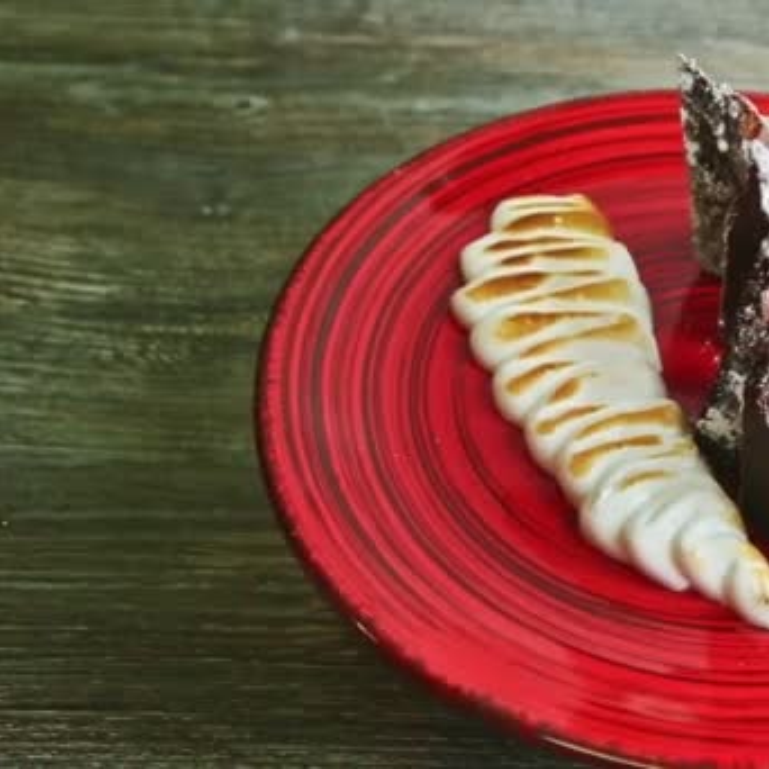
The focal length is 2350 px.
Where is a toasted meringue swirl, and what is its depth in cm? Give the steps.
Pixel: (605, 399)
Edge pixels: (498, 205), (767, 628)
Apparent size = sqrt((767 - 498)**2 + (628 - 205)**2) = 501 px
Real size ~ 13.8 cm
Distance = focal length * real size / apparent size = 2350 * 13.8 / 501 = 64.7 cm
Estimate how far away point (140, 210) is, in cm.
75.7
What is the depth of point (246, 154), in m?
0.785
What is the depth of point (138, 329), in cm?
71.6
